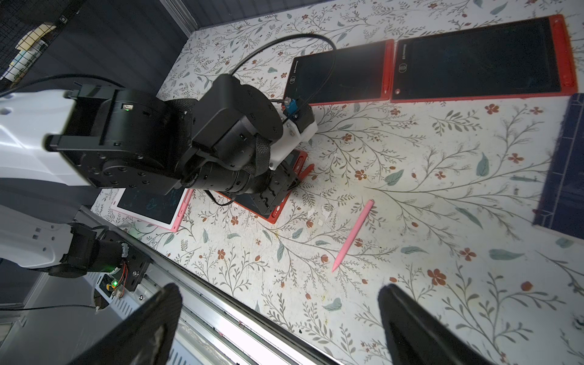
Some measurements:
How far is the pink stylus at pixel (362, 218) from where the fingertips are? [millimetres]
256
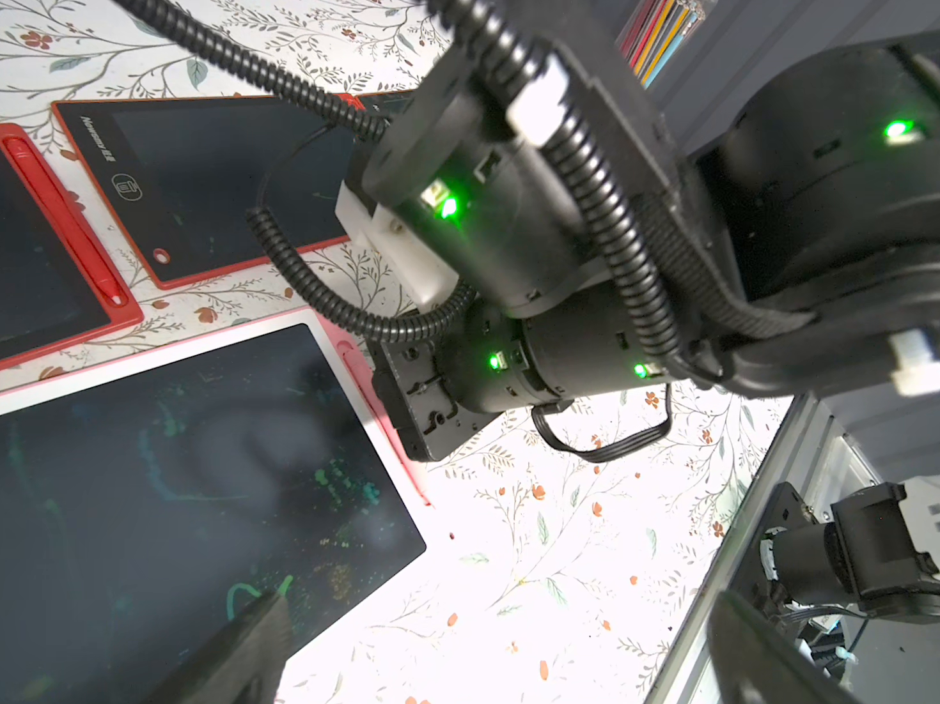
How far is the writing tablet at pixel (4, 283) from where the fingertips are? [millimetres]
302
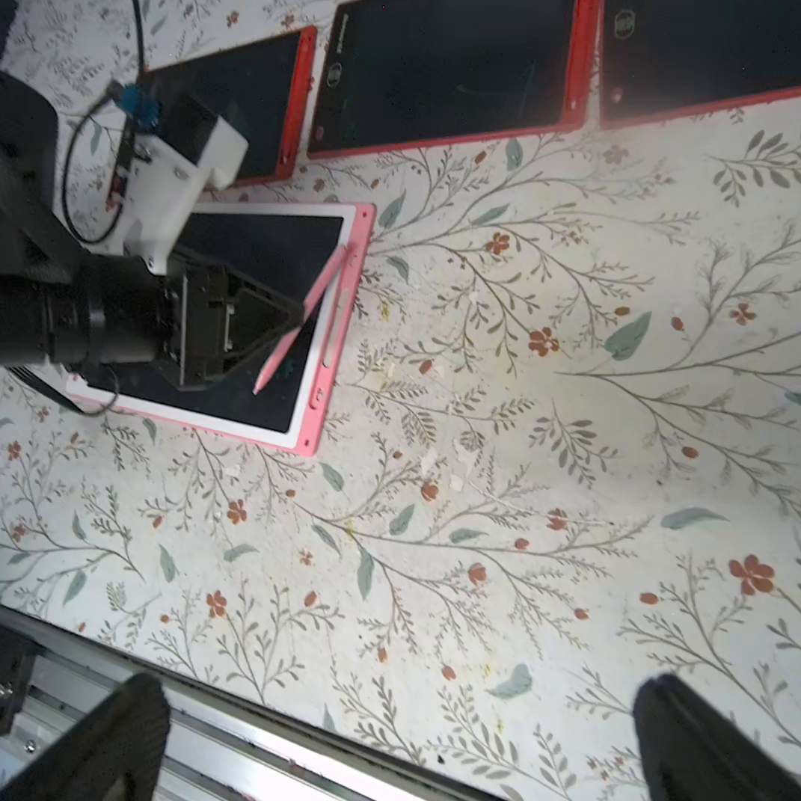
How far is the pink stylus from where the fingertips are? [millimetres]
335
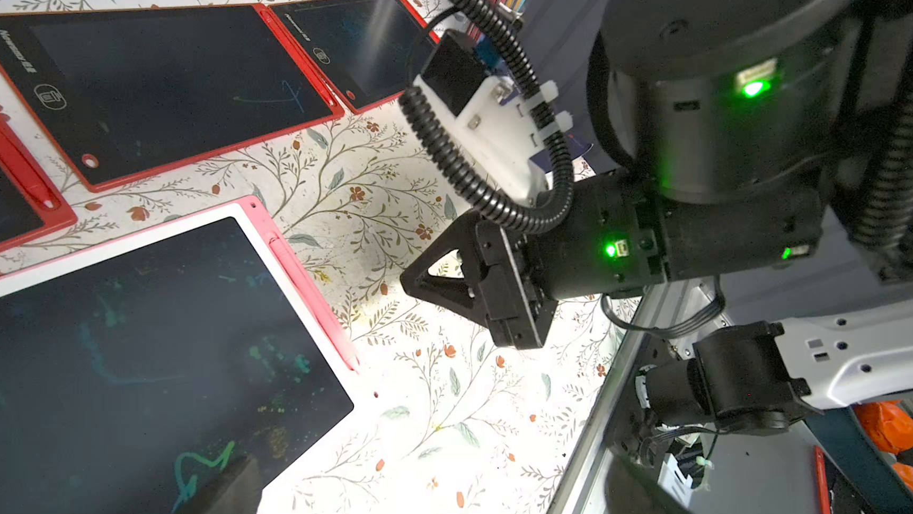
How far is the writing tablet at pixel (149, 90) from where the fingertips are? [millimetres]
335
